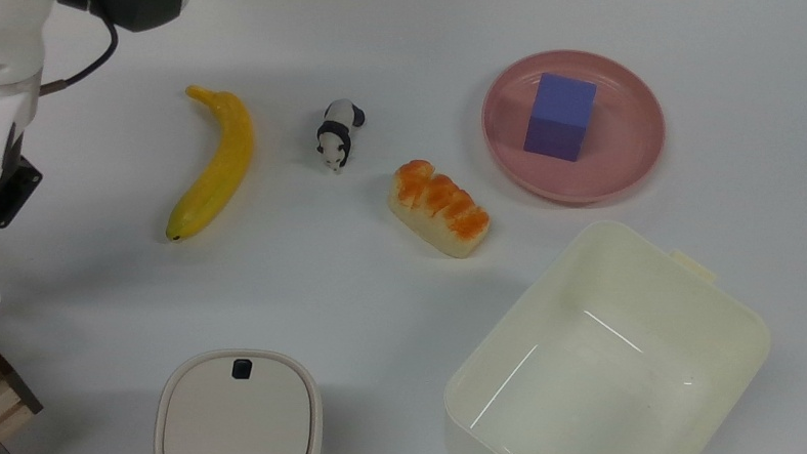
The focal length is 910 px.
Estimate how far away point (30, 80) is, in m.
0.614
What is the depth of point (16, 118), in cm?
61.0
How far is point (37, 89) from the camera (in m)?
0.632
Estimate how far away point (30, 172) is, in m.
0.744
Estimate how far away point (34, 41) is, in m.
0.594
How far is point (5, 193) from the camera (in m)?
0.751
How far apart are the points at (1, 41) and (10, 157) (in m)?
0.116
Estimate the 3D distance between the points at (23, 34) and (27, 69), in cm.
3.3
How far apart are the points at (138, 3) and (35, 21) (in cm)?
8.4
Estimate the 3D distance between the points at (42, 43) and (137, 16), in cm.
6.9
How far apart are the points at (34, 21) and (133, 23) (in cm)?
9.2
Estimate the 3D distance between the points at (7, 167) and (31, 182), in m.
0.079
